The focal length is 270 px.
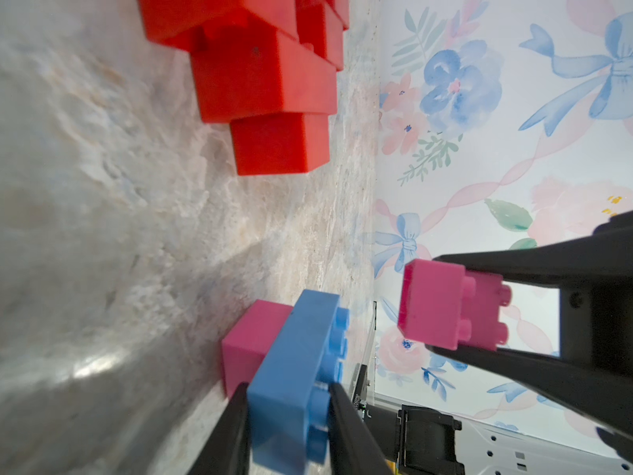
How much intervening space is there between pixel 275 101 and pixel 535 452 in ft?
1.532

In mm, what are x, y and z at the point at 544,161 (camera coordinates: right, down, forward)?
(410, -129, 527)

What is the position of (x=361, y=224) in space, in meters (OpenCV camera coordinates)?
(0.063, -0.018, 0.396)

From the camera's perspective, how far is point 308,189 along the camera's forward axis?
7.27 inches

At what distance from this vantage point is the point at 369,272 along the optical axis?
53.9 centimetres

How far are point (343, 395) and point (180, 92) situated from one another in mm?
102

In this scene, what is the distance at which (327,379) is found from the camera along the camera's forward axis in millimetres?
92

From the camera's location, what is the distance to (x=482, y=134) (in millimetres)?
539

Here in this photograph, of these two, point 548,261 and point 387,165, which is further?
point 387,165

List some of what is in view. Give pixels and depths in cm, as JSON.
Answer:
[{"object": "blue brick", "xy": [294, 370], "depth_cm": 8.4}]

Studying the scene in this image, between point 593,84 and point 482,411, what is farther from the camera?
point 482,411

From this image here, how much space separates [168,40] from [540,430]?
908 millimetres

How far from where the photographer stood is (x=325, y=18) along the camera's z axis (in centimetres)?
10.8

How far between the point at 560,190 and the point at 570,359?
0.515 m

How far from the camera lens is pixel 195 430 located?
0.090m

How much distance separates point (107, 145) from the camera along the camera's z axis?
57 mm

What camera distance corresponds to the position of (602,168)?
1.681ft

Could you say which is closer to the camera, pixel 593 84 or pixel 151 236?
pixel 151 236
